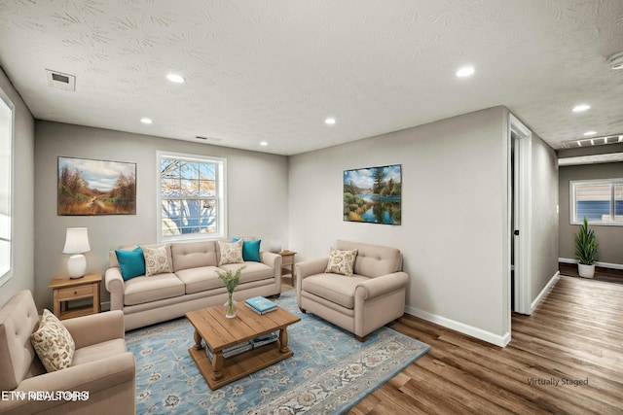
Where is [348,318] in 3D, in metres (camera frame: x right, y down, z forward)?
(0.41, 1.24, 3.02)

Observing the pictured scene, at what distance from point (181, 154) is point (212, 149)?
539mm

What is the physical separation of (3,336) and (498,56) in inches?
132

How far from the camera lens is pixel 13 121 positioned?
2.38 m

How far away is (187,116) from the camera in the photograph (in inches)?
127

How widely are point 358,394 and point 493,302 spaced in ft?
5.92

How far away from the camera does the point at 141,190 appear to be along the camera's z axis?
4094 mm

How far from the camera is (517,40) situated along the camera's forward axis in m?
1.68

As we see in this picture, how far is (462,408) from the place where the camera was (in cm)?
198

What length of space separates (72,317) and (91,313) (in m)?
0.18

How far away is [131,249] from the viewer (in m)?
3.88

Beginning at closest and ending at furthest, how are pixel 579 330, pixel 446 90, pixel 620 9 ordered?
pixel 620 9 < pixel 446 90 < pixel 579 330

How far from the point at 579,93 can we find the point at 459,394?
9.38 ft

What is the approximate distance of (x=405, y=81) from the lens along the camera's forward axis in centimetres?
228

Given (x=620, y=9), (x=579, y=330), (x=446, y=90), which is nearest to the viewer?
(x=620, y=9)

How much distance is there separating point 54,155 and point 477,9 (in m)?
4.64

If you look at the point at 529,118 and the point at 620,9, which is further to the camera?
the point at 529,118

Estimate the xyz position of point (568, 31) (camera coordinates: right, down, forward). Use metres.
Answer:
(1.52, -1.04, 1.60)

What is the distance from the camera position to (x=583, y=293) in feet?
14.8

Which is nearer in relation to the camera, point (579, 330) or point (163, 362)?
point (163, 362)

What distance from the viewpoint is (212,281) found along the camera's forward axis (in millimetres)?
3678

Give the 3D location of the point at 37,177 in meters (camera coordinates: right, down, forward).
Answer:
(-3.38, -0.37, 3.34)

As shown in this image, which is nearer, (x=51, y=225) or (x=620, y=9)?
(x=620, y=9)
